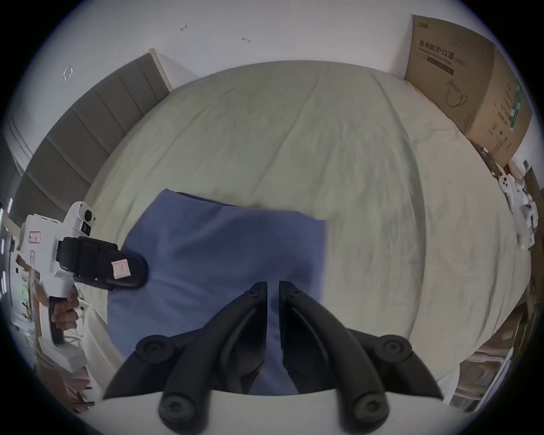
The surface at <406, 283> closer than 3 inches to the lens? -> No.
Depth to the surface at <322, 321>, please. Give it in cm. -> It's roughly 6.3 centimetres from the lens.
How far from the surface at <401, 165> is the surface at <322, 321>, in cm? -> Roughly 25.7 centimetres in a straight line.
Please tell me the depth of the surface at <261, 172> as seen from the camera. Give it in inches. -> 8.6 inches, roughly.
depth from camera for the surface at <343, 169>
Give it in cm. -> Maybe 20.1 centimetres.
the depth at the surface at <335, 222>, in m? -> I'd say 0.171 metres.
